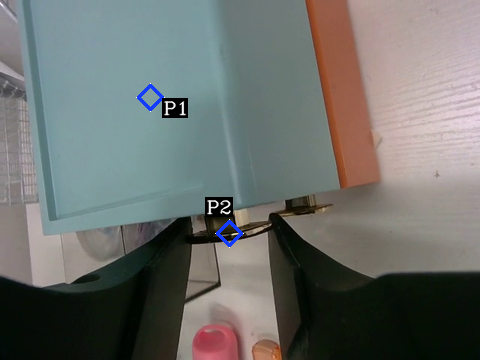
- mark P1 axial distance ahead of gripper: 1.1 centimetres
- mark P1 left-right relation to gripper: left
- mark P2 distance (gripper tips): 2.8 centimetres
